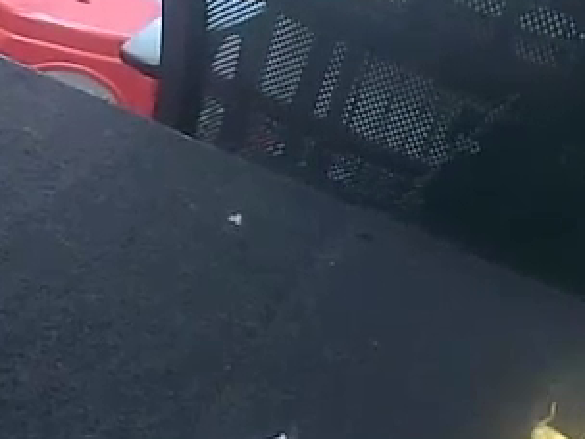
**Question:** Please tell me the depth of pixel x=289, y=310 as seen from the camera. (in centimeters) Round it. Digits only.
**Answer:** 36

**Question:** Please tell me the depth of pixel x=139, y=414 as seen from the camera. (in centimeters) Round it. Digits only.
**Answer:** 29

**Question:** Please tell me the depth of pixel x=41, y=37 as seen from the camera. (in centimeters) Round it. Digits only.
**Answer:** 143

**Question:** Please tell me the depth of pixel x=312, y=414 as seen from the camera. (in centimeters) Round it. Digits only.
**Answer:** 31

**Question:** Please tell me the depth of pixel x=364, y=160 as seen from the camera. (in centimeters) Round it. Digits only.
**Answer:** 63

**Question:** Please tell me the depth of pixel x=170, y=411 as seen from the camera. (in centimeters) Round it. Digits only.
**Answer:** 29

